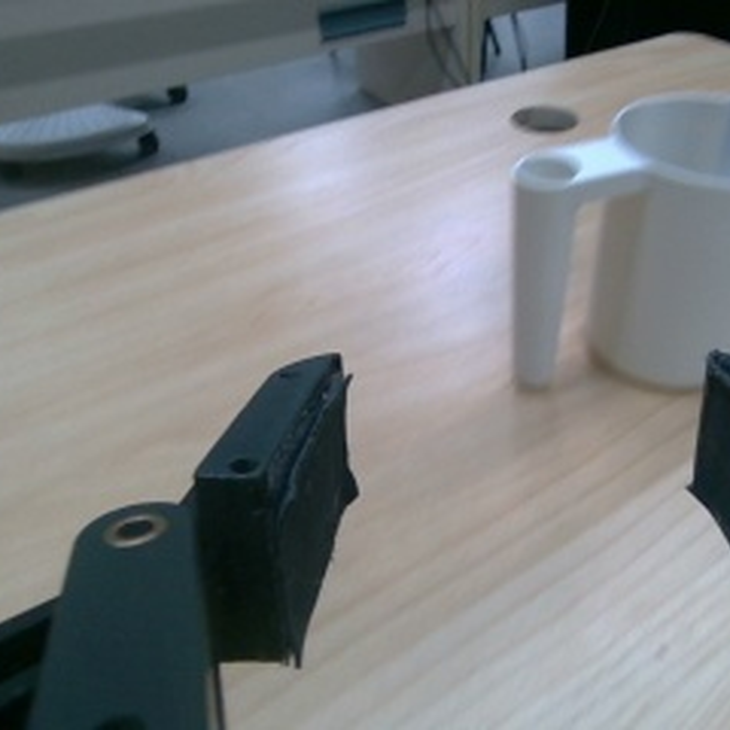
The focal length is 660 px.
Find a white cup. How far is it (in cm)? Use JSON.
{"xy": [704, 253], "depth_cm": 22.9}
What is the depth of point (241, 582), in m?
0.071
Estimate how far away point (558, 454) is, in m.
0.252
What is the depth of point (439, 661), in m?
0.195
